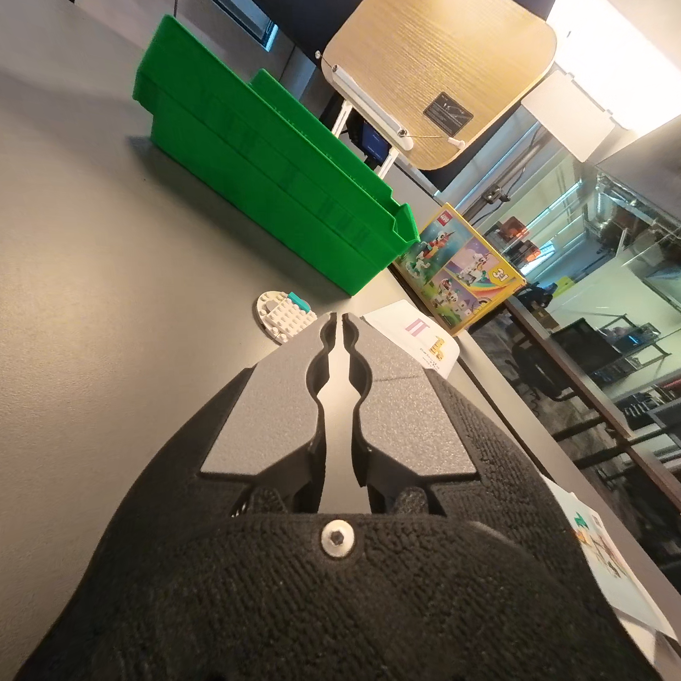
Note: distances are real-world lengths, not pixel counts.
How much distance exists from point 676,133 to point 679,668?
509.8 centimetres

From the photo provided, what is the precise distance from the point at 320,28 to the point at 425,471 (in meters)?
1.652

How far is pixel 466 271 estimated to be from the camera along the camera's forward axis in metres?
0.487

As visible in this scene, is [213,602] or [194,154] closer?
[213,602]

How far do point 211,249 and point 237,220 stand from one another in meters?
0.076

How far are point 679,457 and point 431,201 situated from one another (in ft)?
14.378

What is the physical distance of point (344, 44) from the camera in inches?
19.98

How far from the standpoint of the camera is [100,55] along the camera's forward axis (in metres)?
0.343

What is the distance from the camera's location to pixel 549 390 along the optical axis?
2.482 meters

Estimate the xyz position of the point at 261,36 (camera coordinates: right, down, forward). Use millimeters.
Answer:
(-590, -2262, 2125)

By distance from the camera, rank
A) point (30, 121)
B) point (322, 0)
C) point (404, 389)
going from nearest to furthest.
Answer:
point (404, 389) → point (30, 121) → point (322, 0)

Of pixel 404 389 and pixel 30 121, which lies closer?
pixel 404 389

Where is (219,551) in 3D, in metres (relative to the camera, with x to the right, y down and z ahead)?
(-0.021, 0.036, 0.049)

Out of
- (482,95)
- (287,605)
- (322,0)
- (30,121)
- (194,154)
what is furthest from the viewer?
(322,0)

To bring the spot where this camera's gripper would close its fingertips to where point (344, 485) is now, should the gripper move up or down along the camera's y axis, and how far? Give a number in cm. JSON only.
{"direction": "down", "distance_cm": 10.4}

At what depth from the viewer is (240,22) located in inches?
79.07

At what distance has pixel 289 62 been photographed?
2285 millimetres

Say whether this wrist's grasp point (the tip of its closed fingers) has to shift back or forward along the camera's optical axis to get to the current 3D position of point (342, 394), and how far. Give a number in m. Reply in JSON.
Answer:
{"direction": "forward", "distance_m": 0.077}

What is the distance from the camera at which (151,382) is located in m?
0.145

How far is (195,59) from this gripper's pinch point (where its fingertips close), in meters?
0.264

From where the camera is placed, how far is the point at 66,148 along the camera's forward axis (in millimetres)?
211

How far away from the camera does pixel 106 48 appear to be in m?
0.368

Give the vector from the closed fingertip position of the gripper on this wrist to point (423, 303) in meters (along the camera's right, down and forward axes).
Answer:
(0.157, -0.056, 0.383)

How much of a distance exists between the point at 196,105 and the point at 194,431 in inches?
12.36

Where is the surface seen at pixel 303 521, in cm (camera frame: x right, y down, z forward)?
(-0.7, 3.3, 5.3)

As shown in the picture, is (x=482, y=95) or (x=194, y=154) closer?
(x=194, y=154)

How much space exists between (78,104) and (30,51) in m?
0.072
